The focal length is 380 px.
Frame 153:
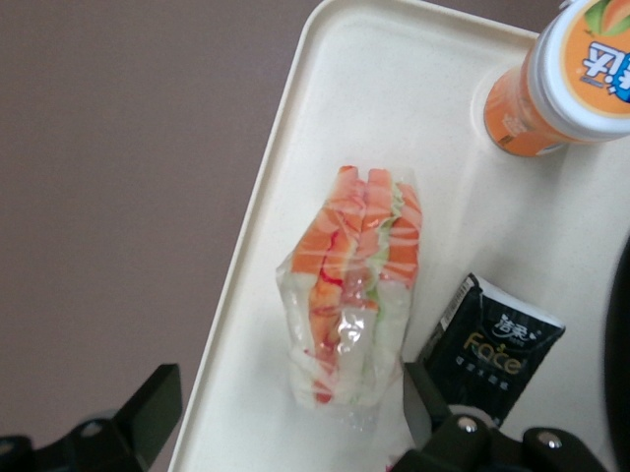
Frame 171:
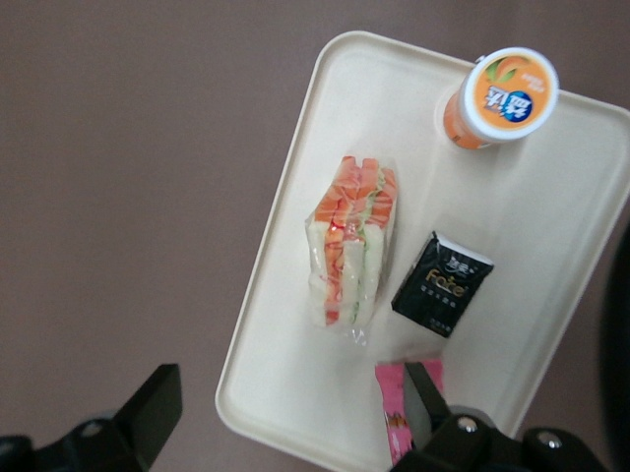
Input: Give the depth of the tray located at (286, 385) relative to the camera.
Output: 364 mm
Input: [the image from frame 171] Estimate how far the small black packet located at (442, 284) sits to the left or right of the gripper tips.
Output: right 107 mm
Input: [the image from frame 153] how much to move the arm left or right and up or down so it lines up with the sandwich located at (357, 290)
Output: right 23 mm, up 36 mm
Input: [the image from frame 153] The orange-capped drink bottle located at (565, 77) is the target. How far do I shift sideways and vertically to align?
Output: right 99 mm, up 112 mm
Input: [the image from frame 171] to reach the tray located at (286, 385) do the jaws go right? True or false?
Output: false
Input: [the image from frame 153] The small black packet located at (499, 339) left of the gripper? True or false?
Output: false
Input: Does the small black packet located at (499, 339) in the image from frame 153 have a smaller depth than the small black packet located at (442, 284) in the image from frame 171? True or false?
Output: true
